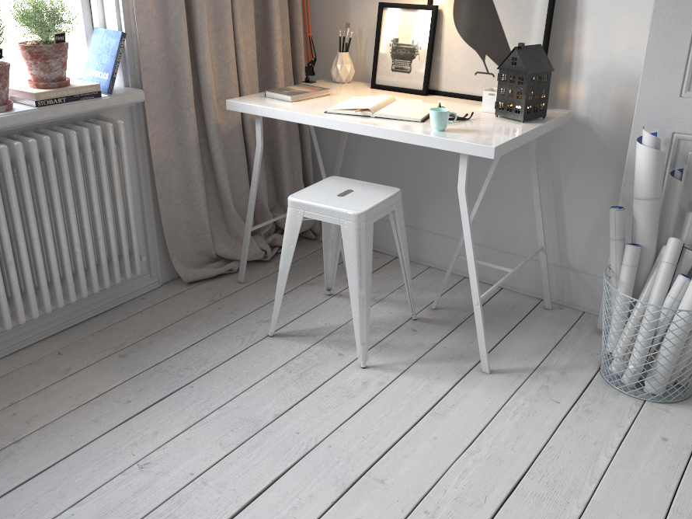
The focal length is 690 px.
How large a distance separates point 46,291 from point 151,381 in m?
0.48

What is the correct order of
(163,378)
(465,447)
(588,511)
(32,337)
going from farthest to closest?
(32,337)
(163,378)
(465,447)
(588,511)

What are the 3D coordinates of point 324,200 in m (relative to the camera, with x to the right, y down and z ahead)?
(-0.07, -0.20, 2.29)

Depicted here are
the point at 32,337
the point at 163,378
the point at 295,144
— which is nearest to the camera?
the point at 163,378

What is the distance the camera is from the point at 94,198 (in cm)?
239

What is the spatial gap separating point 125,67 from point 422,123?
1121 mm

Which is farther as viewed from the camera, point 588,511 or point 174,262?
point 174,262

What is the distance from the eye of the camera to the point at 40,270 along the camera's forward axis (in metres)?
2.30

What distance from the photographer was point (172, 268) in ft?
9.58

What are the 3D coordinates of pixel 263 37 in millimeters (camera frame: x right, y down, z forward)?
(-347, -935, 2888)

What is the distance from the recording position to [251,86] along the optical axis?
285 cm

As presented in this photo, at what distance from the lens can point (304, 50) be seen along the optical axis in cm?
312

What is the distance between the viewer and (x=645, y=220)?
218 cm

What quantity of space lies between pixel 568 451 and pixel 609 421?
0.69 feet

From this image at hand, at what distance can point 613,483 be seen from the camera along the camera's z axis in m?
1.84

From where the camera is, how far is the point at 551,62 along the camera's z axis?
248cm

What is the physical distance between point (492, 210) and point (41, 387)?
179cm

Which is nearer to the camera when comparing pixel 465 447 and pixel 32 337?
pixel 465 447

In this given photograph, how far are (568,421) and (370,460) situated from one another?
627 millimetres

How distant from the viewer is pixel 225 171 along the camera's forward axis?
2.77 meters

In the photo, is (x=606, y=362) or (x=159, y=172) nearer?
(x=606, y=362)

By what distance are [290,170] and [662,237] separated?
1.55 metres

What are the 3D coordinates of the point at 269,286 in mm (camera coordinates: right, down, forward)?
(-322, 112, 2890)
